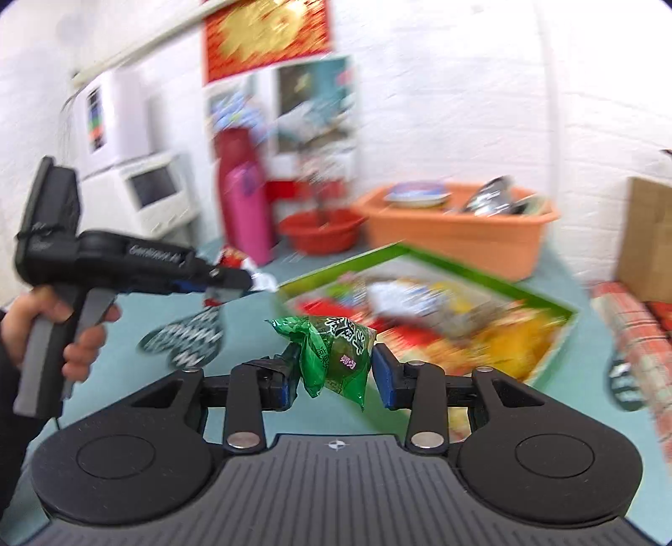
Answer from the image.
Query: Say the depth of pixel (147, 82).
A) 104 centimetres
B) 72 centimetres
Result: B
Query: Say the depth of the green packet @ (336, 349).
A) 4 centimetres
B) 7 centimetres
C) 12 centimetres
Result: C
Query: Say the depth of pixel (198, 89).
A) 45 centimetres
B) 69 centimetres
Result: B
Query: Say the depth of pixel (327, 406).
A) 28 centimetres
B) 20 centimetres
Result: A
